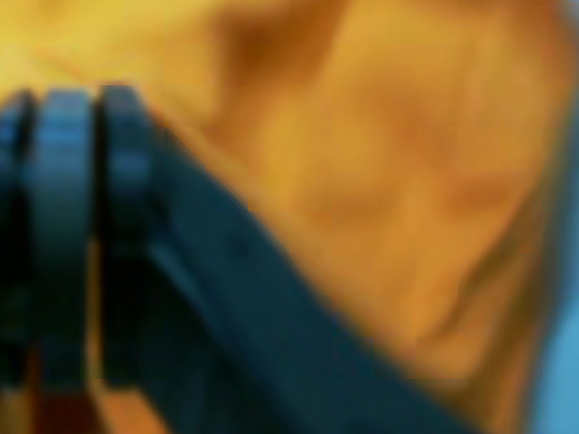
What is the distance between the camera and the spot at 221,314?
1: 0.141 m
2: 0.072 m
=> 2
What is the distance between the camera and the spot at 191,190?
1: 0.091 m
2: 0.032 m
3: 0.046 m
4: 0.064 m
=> 1
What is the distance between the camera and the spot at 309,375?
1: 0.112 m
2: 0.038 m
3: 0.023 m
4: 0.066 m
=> 4
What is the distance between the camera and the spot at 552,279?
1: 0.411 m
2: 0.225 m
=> 2
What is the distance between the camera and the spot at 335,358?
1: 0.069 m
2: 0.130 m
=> 1
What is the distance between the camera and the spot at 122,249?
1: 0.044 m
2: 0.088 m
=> 2
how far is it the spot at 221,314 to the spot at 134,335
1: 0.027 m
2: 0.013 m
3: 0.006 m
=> 1
